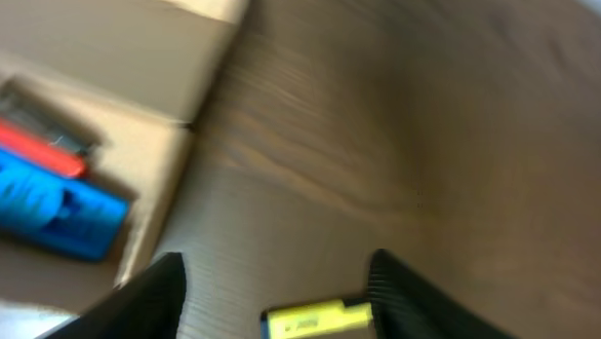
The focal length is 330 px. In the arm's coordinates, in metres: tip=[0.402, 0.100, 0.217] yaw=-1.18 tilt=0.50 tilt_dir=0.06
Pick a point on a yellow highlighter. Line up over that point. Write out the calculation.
Yellow highlighter: pixel (339, 314)
Where the gripper would land: (233, 199)
Offset right in the image: about 0.109 m
Offset up in the image: about -0.118 m
Image right, in the arm's axes = (cos(yaw), sin(yaw)) = (cos(-1.18), sin(-1.18)) = (0.381, -0.925)
Image up, in the arm's axes = (-sin(yaw), cos(yaw)) = (0.925, 0.381)
Move = offset right * image right + offset up * image up = 0.109 * (0.381, -0.925) + (-0.118) * (0.925, 0.381) = (-0.068, -0.146) m
Goal = tip + move = (0.402, 0.100) + (-0.068, -0.146) = (0.334, -0.046) m
Length of the move = sqrt((-0.068)^2 + (-0.146)^2) = 0.161 m
Lined up to begin with (within 0.02 m)? 0.161 >= 0.02, so no
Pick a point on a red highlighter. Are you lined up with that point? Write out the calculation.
Red highlighter: pixel (27, 145)
Where the gripper would land: (233, 199)
Offset right in the image: about -0.169 m
Offset up in the image: about 0.047 m
Image right, in the arm's axes = (cos(yaw), sin(yaw)) = (cos(-1.18), sin(-1.18)) = (0.381, -0.925)
Image up, in the arm's axes = (-sin(yaw), cos(yaw)) = (0.925, 0.381)
Move = offset right * image right + offset up * image up = -0.169 * (0.381, -0.925) + 0.047 * (0.925, 0.381) = (-0.021, 0.174) m
Goal = tip + move = (0.402, 0.100) + (-0.021, 0.174) = (0.381, 0.274) m
Length of the move = sqrt((-0.021)^2 + 0.174^2) = 0.175 m
Lined up (within 0.02 m)? 0.175 >= 0.02, so no
